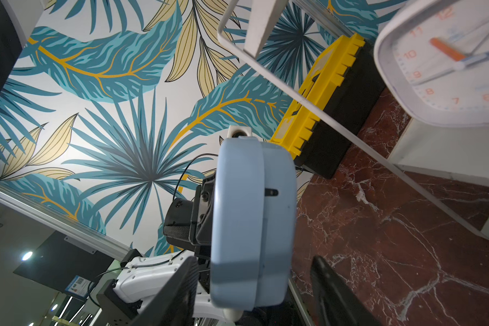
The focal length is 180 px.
does the gripper need to shift left to line up with the white clock seen at <446, 45>
(yes/no)
Answer:
no
What's the distance from my viewpoint to the white clock seen at <446, 45>? Round it. Tell me briefly.
Answer:
The white clock seen at <446, 45> sits about 0.11 m away.
In the gripper's own frame, what's the up/down move from the current aim to the white clock seen at <446, 45>? Round it. Tell me briefly.
Answer:
Estimate: 0.10 m up.
